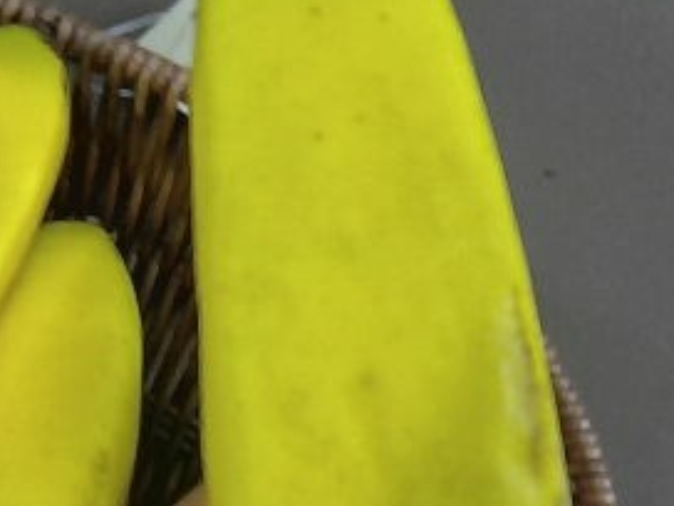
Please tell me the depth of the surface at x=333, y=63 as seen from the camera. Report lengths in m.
0.124

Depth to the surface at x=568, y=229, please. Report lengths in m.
0.297

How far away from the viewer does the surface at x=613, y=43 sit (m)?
0.304

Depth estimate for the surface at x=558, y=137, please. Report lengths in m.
0.301

